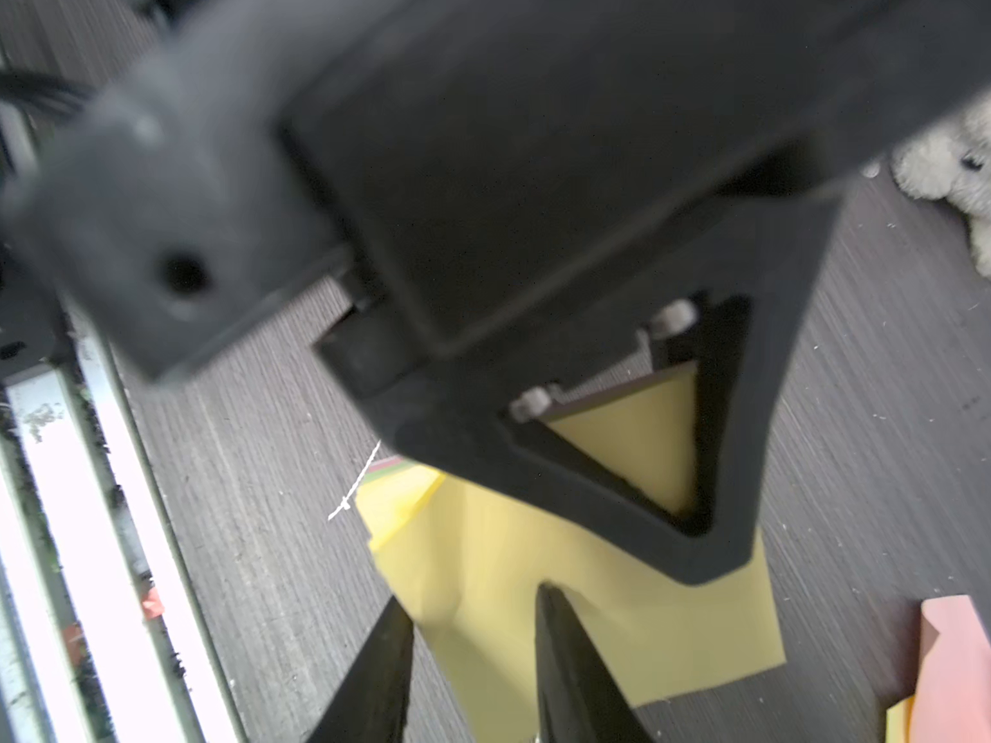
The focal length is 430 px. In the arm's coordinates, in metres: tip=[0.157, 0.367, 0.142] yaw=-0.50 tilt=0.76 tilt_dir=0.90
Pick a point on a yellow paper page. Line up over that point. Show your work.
Yellow paper page: pixel (466, 556)
Spot straight below the gripper: (487, 608)
Error right in the picture ≈ -0.006 m
Error up in the picture ≈ 0.011 m
Picture right, in the arm's axes = (cos(yaw), sin(yaw)) = (cos(-0.50), sin(-0.50)) = (0.878, -0.479)
Picture up, in the arm's axes = (-sin(yaw), cos(yaw)) = (0.479, 0.878)
Move = error right × picture right + error up × picture up = -0.006 × (0.878, -0.479) + 0.011 × (0.479, 0.878) = (0.000, 0.013) m
Target = tip + move = (0.157, 0.367) + (0.000, 0.013) = (0.157, 0.380) m
Length of the move = √(0.000² + 0.013²) = 0.013 m
Lined up to begin with (within 0.02 m)? 0.013 < 0.02, so yes
